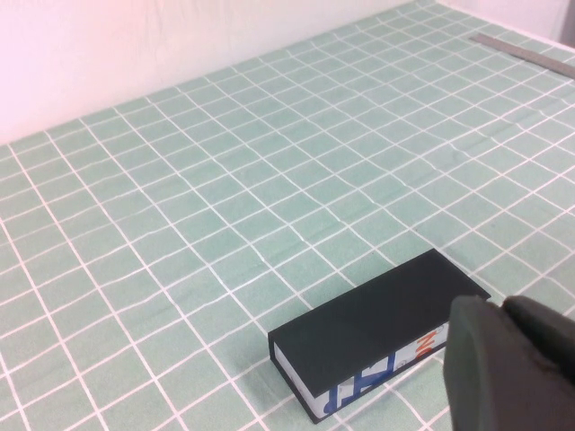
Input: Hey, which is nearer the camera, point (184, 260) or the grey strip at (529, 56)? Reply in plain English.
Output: Looks like point (184, 260).
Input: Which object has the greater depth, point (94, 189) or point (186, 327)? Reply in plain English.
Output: The farther one is point (94, 189).
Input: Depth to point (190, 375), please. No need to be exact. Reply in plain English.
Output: 43 cm, roughly.
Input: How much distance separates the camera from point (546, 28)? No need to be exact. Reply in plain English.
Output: 111 cm, roughly.
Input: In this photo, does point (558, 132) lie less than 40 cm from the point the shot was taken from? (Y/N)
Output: N
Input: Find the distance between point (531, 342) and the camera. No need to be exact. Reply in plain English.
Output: Roughly 9 cm.
